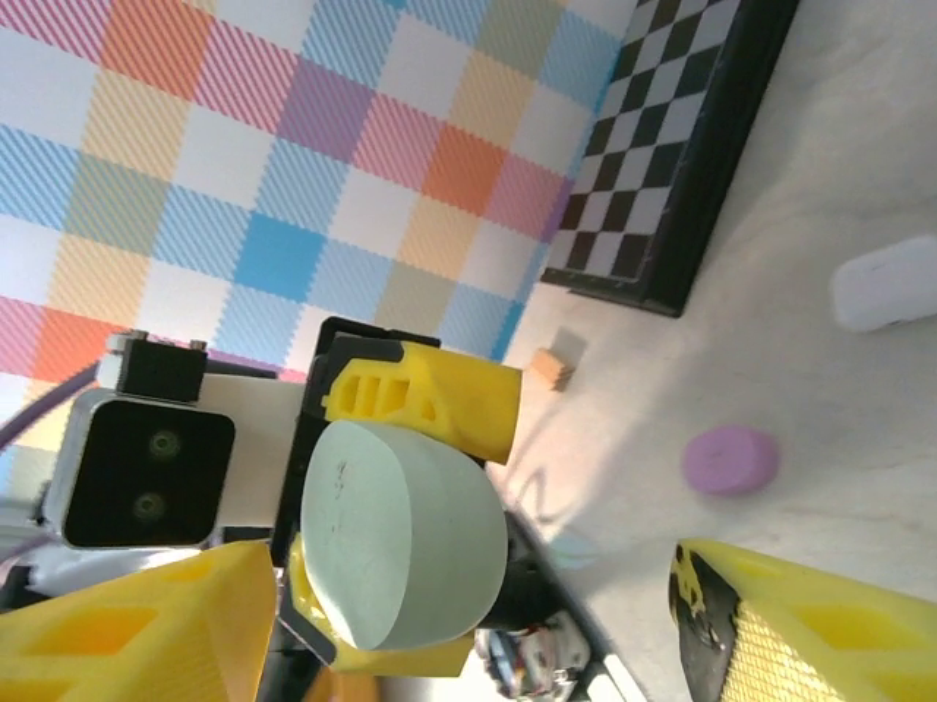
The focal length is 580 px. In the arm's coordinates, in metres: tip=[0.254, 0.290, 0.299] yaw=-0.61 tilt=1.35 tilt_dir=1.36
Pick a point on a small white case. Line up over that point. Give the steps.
Small white case: pixel (883, 288)
Spot straight below the gripper: right of the picture
Gap right in the picture ≈ 0.000 m
Gap up in the picture ≈ 0.187 m
Picture right, in the arm's axes = (cos(yaw), sin(yaw)) = (cos(-0.61), sin(-0.61)) = (0.820, -0.573)
Picture up, in the arm's axes = (-sin(yaw), cos(yaw)) = (0.573, 0.820)
Move = gap right × picture right + gap up × picture up = 0.000 × (0.820, -0.573) + 0.187 × (0.573, 0.820) = (0.107, 0.153) m
Target = tip + move = (0.254, 0.290) + (0.107, 0.153) = (0.361, 0.443) m
Length of the move = √(0.107² + 0.153²) = 0.187 m
Lined up to begin with (within 0.02 m)? 0.187 ≥ 0.02, so no
